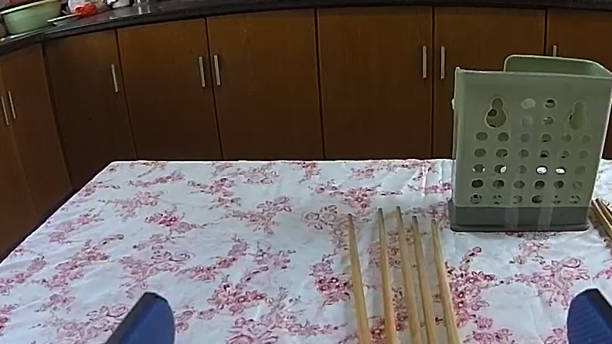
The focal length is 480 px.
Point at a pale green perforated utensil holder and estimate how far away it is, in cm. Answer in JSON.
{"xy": [532, 120], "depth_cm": 35.7}
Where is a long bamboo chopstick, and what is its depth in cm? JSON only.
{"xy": [357, 277], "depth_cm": 34.3}
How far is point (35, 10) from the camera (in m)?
1.69
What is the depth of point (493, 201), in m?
0.39
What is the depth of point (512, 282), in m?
0.33
